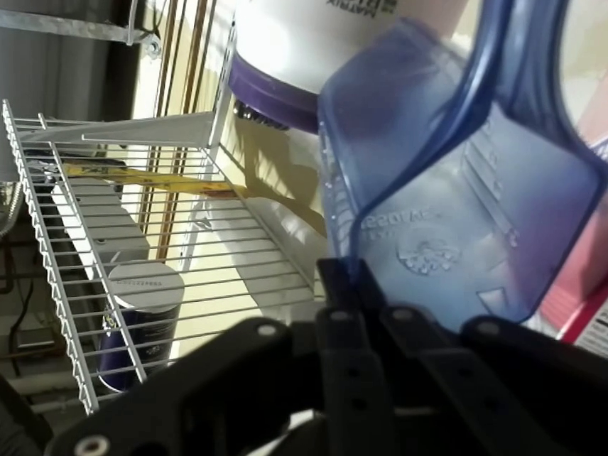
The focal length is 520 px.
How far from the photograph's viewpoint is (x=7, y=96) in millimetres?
1041

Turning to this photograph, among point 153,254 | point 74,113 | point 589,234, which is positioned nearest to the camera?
point 589,234

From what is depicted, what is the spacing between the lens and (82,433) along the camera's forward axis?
0.085 meters

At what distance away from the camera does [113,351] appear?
1.594ft

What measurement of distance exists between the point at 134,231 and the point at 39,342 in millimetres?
1405

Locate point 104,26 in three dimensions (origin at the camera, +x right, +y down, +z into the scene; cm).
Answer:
(-42.2, -42.5, 106.4)

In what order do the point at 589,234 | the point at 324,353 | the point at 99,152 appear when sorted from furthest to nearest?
1. the point at 99,152
2. the point at 589,234
3. the point at 324,353

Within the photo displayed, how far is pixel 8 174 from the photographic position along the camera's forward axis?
1097 millimetres

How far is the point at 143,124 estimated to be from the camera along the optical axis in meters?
0.825

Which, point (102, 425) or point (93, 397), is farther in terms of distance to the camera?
point (93, 397)

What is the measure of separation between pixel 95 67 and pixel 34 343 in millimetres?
1098

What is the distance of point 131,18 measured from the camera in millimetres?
1039

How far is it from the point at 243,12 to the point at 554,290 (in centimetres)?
17.0

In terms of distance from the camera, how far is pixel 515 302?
17.0 centimetres

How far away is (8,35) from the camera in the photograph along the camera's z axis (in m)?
0.984

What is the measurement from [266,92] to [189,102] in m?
0.795

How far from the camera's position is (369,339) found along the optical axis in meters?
0.126

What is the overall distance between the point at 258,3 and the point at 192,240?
60.3cm

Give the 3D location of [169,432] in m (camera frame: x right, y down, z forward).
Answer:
(-0.023, 0.035, 0.088)

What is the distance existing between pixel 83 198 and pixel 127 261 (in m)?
0.147

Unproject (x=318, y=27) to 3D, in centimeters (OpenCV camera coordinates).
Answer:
(0.5, -8.2, 21.4)

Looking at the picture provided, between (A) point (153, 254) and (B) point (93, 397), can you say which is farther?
(A) point (153, 254)
